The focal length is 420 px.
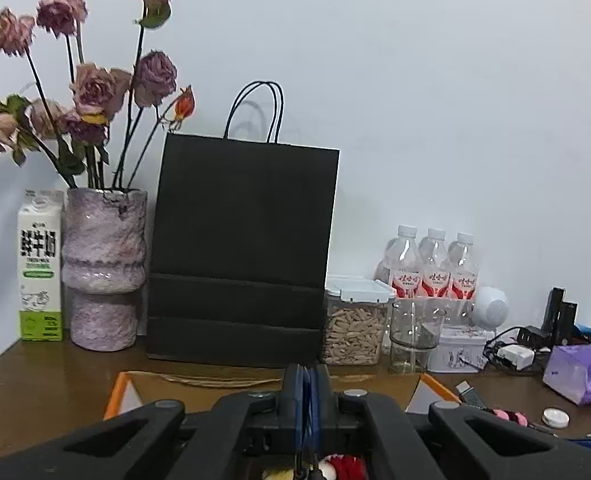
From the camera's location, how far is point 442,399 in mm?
410

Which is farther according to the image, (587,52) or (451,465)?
(587,52)

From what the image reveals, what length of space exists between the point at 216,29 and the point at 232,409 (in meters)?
0.715

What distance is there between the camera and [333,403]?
103 millimetres

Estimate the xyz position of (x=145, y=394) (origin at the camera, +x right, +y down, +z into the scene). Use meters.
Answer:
(-0.153, 0.154, 0.387)

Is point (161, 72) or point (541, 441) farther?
point (161, 72)

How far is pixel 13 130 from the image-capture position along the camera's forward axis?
1.483 feet

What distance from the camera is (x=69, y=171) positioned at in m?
0.539

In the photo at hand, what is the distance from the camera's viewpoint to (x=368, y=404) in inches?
3.66

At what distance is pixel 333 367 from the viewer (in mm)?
644

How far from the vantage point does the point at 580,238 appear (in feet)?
2.742

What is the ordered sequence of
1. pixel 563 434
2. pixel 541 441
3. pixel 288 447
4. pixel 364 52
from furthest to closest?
1. pixel 364 52
2. pixel 563 434
3. pixel 288 447
4. pixel 541 441

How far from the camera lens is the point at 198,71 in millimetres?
670

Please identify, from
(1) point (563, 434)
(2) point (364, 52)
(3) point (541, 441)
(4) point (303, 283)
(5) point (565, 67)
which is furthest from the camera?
(5) point (565, 67)

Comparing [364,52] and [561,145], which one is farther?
[561,145]

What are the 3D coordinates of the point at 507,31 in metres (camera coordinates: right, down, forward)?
(0.453, -0.462, 0.749)

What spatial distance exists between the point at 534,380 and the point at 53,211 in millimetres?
848

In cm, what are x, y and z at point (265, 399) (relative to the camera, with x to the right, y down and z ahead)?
(-0.8, 4.0, 10.0)

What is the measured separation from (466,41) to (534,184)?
1.095 ft

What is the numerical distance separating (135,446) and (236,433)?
0.021 meters

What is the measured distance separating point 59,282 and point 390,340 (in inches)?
21.48

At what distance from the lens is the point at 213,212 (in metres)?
0.597
